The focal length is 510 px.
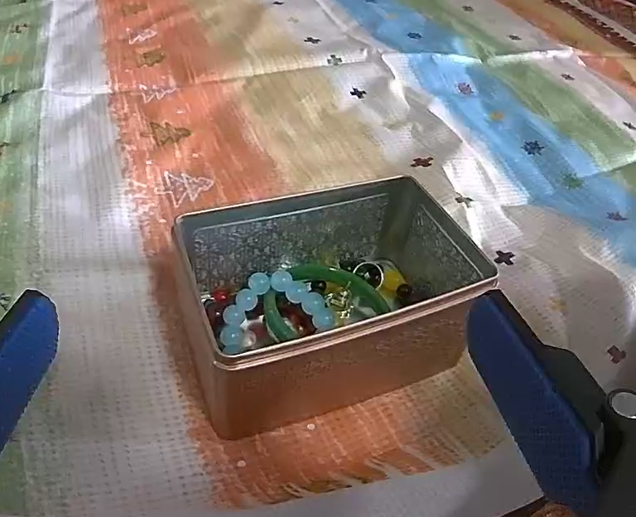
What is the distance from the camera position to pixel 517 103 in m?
0.520

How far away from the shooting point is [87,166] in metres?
0.344

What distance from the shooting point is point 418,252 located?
29.8 cm

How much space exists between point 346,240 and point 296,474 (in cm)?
14.1

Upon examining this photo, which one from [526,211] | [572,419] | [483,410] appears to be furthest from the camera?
[526,211]

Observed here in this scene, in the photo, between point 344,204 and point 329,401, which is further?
point 344,204

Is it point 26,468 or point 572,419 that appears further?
point 26,468

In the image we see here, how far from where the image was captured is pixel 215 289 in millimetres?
287

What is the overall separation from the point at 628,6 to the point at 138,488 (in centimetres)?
124.7

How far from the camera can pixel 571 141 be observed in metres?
0.479

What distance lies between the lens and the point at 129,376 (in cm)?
24.4

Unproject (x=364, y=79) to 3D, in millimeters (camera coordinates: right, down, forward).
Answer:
(50, -179, 492)

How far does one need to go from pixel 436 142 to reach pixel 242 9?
1.046 feet

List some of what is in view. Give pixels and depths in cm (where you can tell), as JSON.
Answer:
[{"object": "pale blue bead bracelet", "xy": [266, 301]}, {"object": "green bangle", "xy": [325, 274]}, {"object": "striped bedspread", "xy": [5, 123], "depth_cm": 35.8}, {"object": "open tin box", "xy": [340, 355], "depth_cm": 21.3}]

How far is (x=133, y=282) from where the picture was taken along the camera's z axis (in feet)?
0.939

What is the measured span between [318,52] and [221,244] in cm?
33.4

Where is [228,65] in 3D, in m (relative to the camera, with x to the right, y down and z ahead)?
(-0.088, -0.191, 0.475)

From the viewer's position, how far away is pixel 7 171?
32.3 cm
